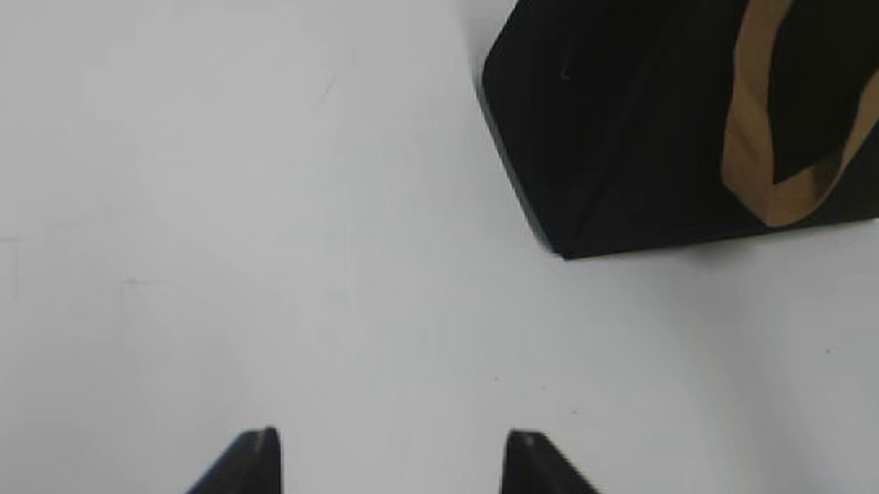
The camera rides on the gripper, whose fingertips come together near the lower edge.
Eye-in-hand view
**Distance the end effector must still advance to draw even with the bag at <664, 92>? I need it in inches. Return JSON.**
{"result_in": 10.0}

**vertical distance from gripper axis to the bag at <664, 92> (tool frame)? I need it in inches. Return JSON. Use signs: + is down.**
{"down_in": -1.1}

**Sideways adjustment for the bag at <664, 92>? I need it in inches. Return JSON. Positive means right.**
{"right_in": 4.8}

